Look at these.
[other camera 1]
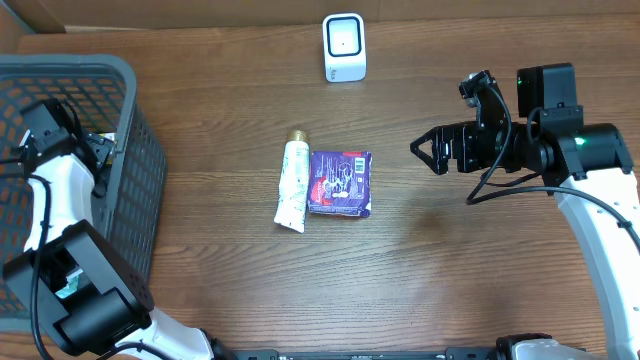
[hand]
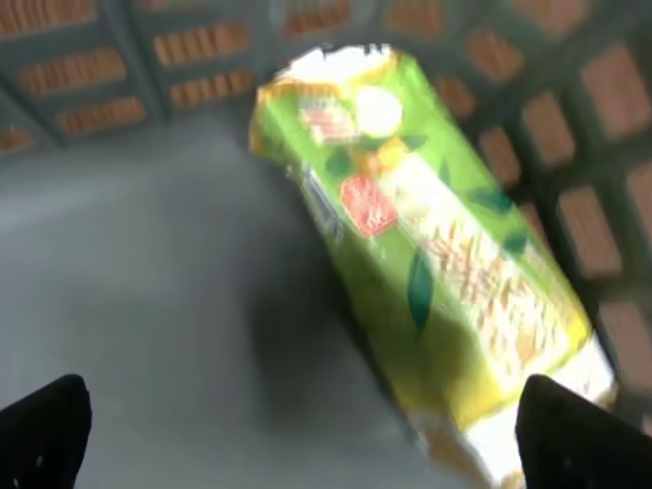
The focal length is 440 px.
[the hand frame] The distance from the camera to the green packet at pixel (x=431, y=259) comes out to 0.131 meters.
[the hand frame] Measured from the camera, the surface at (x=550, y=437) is 0.077 meters away.
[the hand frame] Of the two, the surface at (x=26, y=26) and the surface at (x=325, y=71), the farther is the surface at (x=325, y=71).
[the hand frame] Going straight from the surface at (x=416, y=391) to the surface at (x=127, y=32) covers 0.136 meters.
